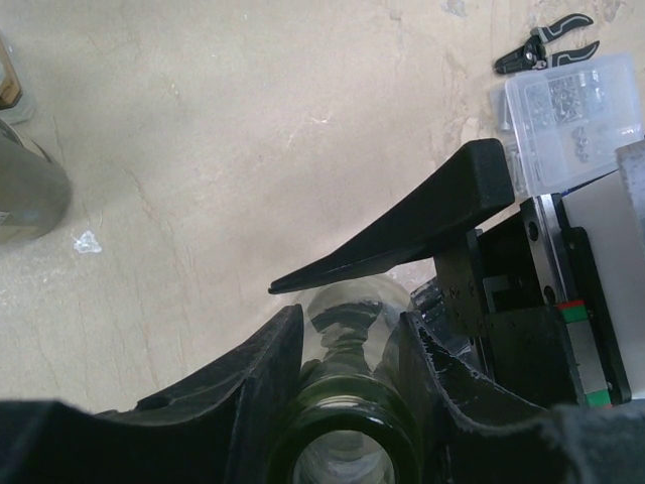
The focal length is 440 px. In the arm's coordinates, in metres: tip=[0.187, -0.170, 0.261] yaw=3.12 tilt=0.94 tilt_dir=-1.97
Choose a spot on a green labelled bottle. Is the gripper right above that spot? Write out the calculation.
Green labelled bottle: at (349, 439)
Spot straight below the gripper: (234, 274)
Error right in the image ≈ -0.019 m (measured parallel to the ground, though from here the point appears right of the landing spot)
Error up in the image ≈ -0.022 m
Image right, in the arm's axes = (cos(yaw), sin(yaw)) = (cos(3.12), sin(3.12)) = (-1.000, 0.022)
Image up, in the arm's axes = (-sin(yaw), cos(yaw)) = (-0.022, -1.000)
Move = error right × image right + error up × image up = -0.019 × (-1.000, 0.022) + (-0.022) × (-0.022, -1.000) = (0.019, 0.022) m
New position = tip + move = (0.187, -0.170) + (0.019, 0.022) = (0.206, -0.148) m
Length of the move = √(0.019² + 0.022²) = 0.029 m
Lined up (within 0.02 m)? 0.029 ≥ 0.02, so no
